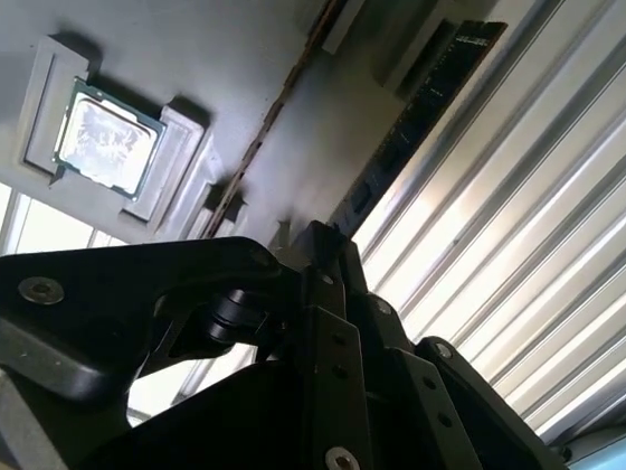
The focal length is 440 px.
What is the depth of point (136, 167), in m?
0.181
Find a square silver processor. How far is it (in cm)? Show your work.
Position in the image: (106, 143)
Edge pixels: (63, 124), (149, 161)
Span in the image = sqrt((149 - 63)^2 + (161 - 124)^2) = 94 px
Real span: about 3.6 cm
Distance from the camera = focal length * real span / span in the image = 440 * 3.6 / 94 = 16.9 cm
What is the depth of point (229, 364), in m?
0.263
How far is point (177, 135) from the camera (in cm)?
17.8
